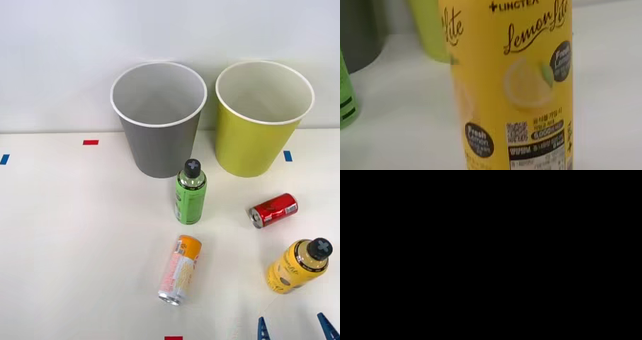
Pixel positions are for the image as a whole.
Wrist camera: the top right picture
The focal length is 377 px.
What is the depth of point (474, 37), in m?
0.165
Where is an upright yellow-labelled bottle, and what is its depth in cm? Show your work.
Position in the image: (506, 67)
Edge pixels: (446, 48), (571, 46)
Size in the image = √((571 - 446)² + (48 - 46)²) = 125 px
Actual size ≈ 5.9 cm
Depth = focal length × actual size / size in the image = 377 × 5.9 / 125 = 17.8 cm
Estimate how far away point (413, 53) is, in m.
0.552
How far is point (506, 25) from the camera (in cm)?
15.8
